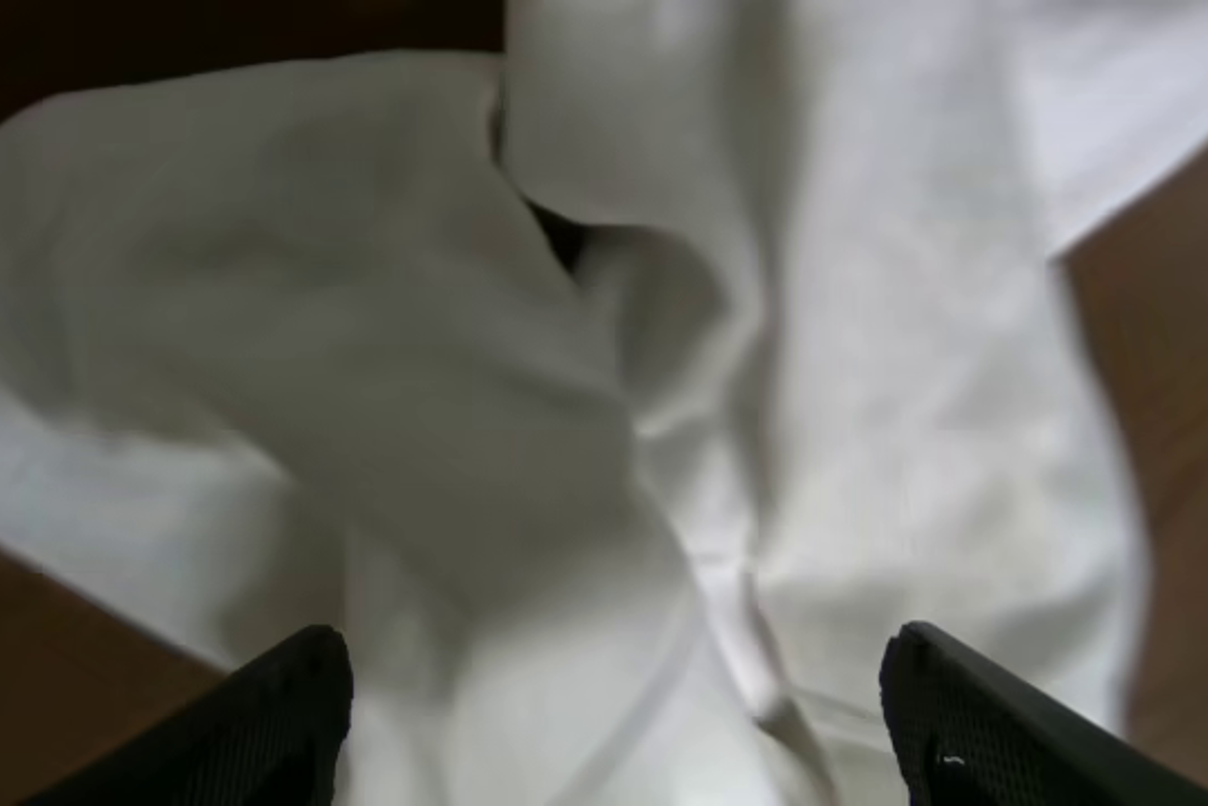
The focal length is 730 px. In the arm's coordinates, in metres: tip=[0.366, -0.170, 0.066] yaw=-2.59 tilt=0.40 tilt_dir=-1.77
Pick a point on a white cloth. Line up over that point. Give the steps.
White cloth: pixel (274, 301)
Going straight down, the gripper lands at: (526, 498)
Gap right in the image ≈ -0.048 m
Gap up in the image ≈ 0.045 m
Image right, in the arm's axes = (cos(yaw), sin(yaw)) = (cos(-2.59), sin(-2.59)) = (-0.852, -0.524)
Image up, in the arm's axes = (-sin(yaw), cos(yaw)) = (0.524, -0.852)
Move = gap right × image right + gap up × image up = -0.048 × (-0.852, -0.524) + 0.045 × (0.524, -0.852) = (0.064, -0.013) m
Target = tip + move = (0.366, -0.170) + (0.064, -0.013) = (0.430, -0.183) m
Distance to move = √(0.064² + (-0.013)²) = 0.065 m
Lined up to begin with (within 0.02 m)? 0.065 ≥ 0.02, so no
